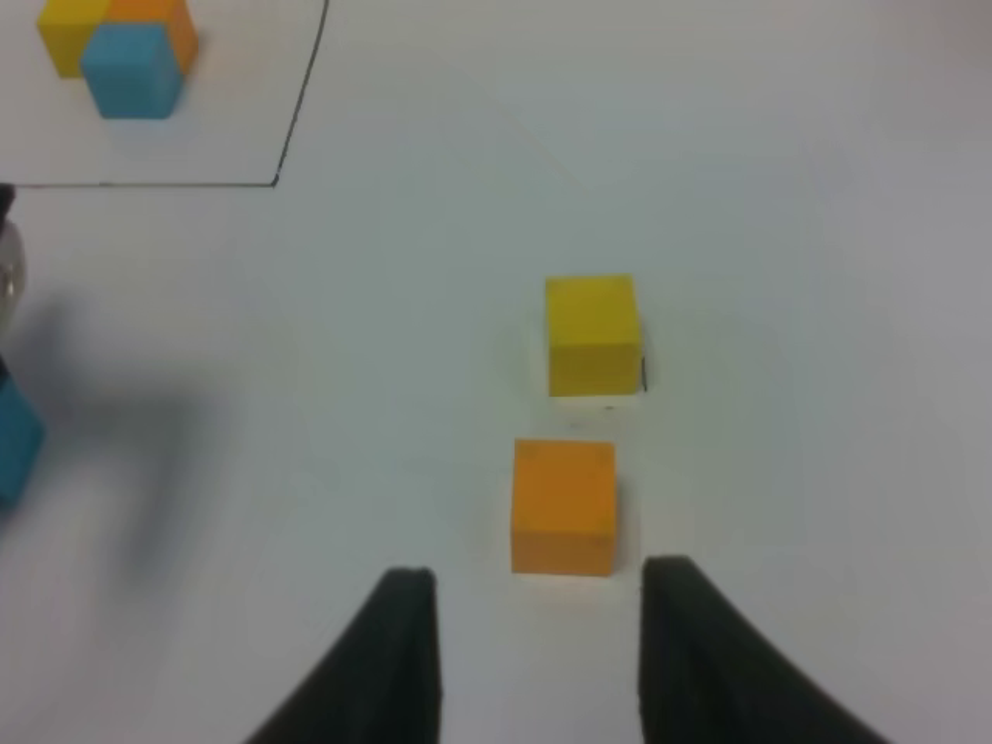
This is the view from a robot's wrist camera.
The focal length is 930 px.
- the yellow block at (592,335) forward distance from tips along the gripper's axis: 0.286 m
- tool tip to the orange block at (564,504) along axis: 0.215 m
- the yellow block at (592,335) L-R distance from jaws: right: 0.040 m
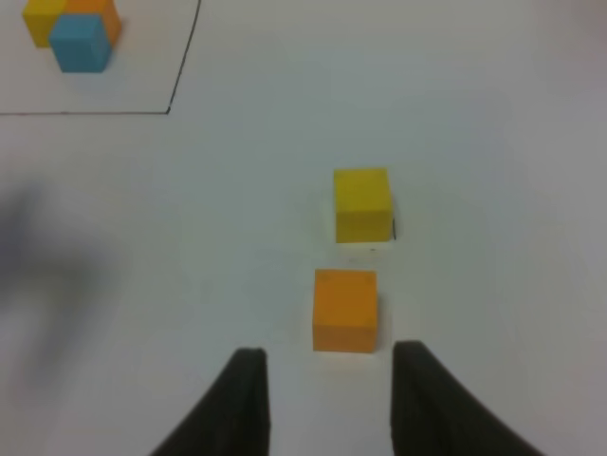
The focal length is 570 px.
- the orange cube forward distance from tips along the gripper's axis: 0.216 m
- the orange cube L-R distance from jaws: right: 0.025 m
